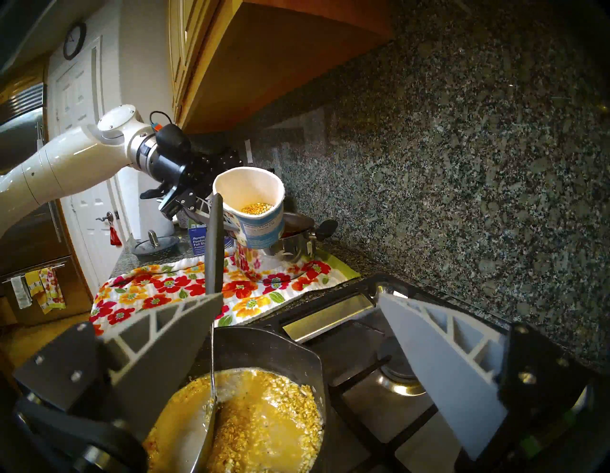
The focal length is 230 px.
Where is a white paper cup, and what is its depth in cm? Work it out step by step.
Location: (246, 186)
Opposite edges: (237, 167), (274, 242)
Span in pixels = √((274 − 237)² + (242 − 167)²) = 84 px
Physical span ≈ 11.2 cm
Distance = focal length × physical span / span in pixels = 230 × 11.2 / 84 = 30.7 cm
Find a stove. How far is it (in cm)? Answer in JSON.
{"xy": [384, 426], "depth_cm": 18.7}
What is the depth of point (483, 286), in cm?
33.7
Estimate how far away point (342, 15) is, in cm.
30.2
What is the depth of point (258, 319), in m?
0.378
